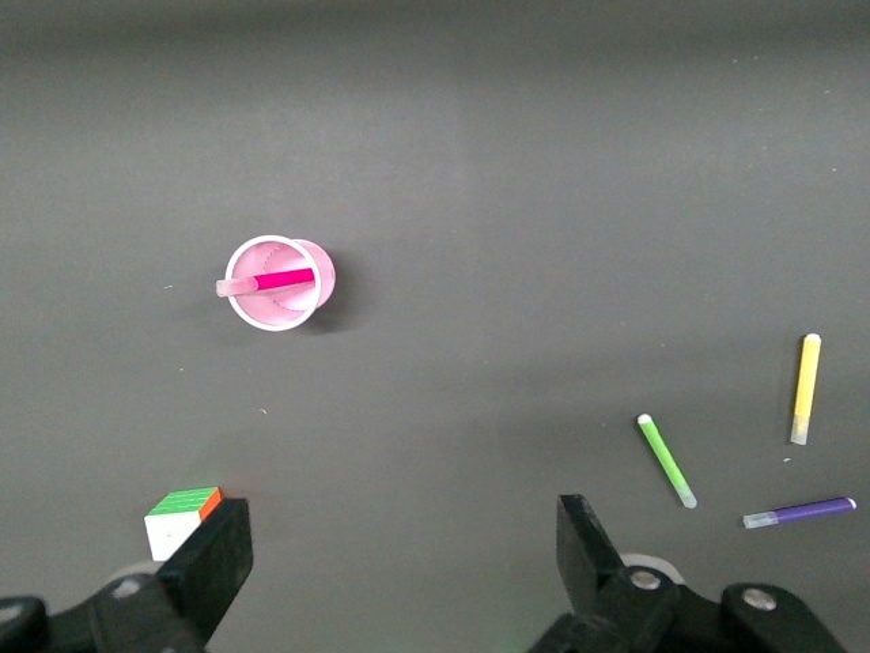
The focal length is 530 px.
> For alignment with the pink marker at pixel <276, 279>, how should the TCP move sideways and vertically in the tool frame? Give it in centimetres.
left: 15.1 and up: 8.3
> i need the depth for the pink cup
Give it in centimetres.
57.1
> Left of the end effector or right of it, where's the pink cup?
left
